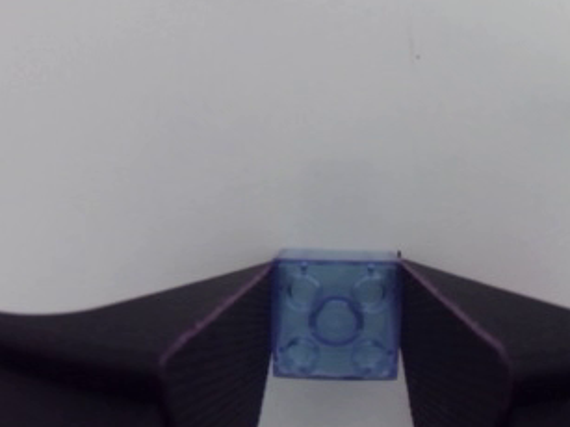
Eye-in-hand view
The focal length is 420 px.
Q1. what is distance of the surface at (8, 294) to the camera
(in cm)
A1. 13.5cm

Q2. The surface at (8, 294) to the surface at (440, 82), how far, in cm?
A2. 16.9cm

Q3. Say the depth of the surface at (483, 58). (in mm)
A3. 110mm

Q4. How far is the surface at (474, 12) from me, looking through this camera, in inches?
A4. 4.3in

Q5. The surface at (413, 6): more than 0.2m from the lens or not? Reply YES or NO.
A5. NO

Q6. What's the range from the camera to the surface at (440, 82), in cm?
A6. 11.2cm

